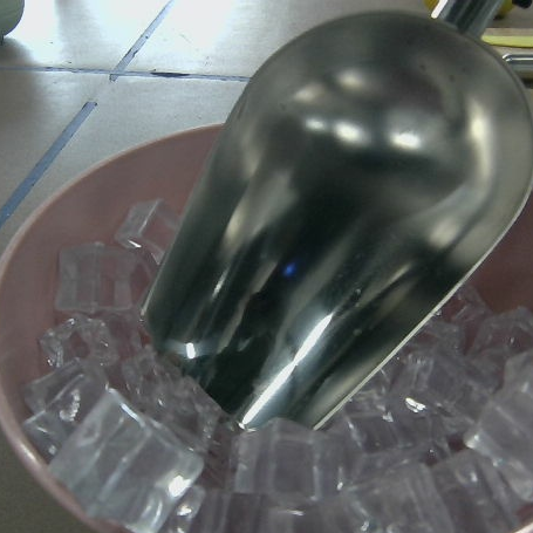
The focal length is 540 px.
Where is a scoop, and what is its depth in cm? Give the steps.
Location: (370, 166)
Edge pixels: (185, 371), (481, 42)
Apparent size = √((481 − 185)² + (371 − 42)²) = 443 px
Real size ≈ 12.9 cm
Distance = focal length × real size / apparent size = 540 × 12.9 / 443 = 15.7 cm
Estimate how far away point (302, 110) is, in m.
0.154
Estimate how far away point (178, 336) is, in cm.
17.4
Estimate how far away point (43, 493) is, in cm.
21.9
